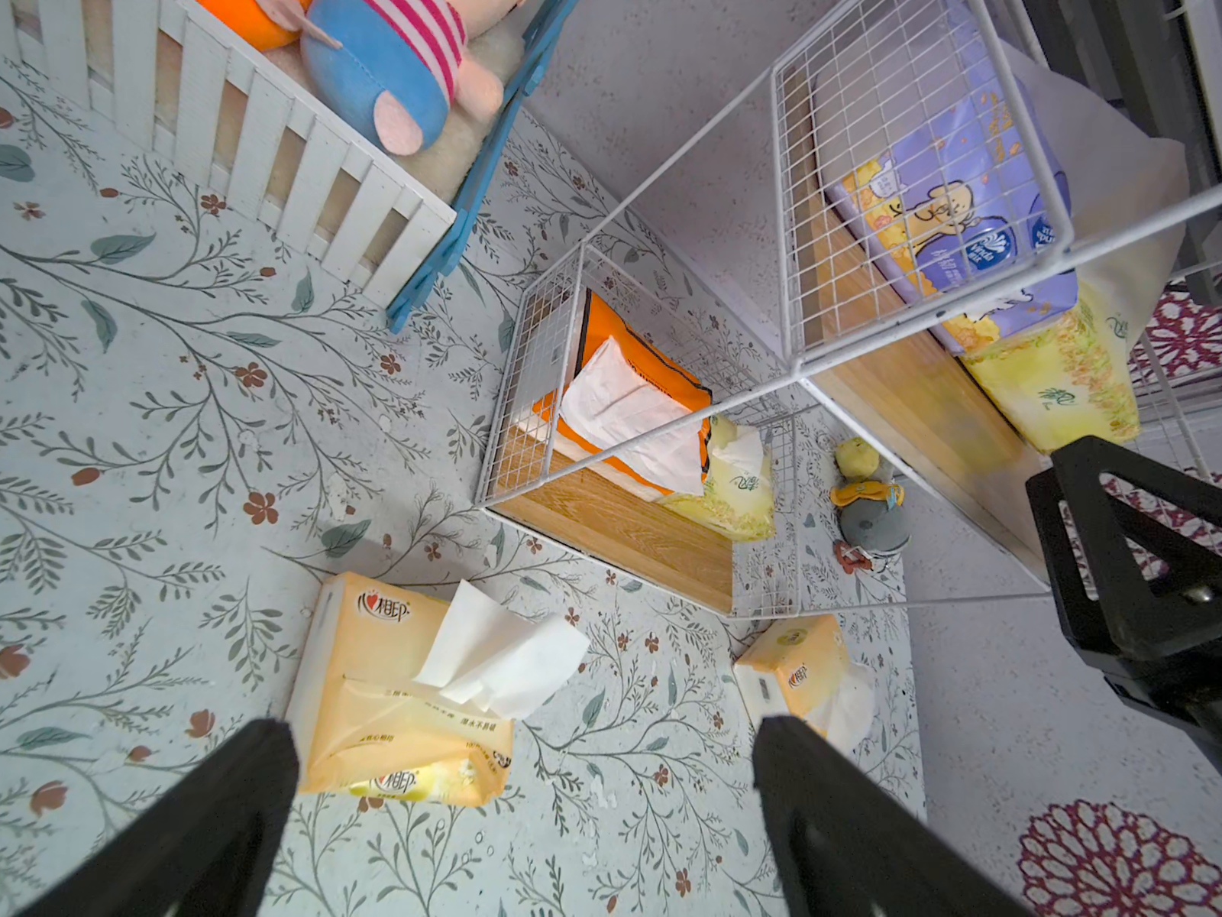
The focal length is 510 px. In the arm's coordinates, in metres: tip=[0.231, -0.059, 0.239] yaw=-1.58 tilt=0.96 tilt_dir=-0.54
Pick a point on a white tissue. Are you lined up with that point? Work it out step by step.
White tissue: at (499, 660)
Where the gripper would land if lowered straight down: (282, 671)
Offset right in the image ≈ 0.085 m
Offset up in the image ≈ 0.006 m
Image right, in the arm's axes = (cos(yaw), sin(yaw)) = (cos(-1.58), sin(-1.58)) = (-0.009, -1.000)
Image up, in the arm's axes = (-sin(yaw), cos(yaw)) = (1.000, -0.009)
Move = offset right * image right + offset up * image up = 0.085 * (-0.009, -1.000) + 0.006 * (1.000, -0.009) = (0.005, -0.085) m
Goal = tip + move = (0.231, -0.059) + (0.005, -0.085) = (0.236, -0.144) m
Distance to move = sqrt(0.005^2 + (-0.085)^2) = 0.085 m
Lined up (within 0.02 m)? 0.085 >= 0.02, so no
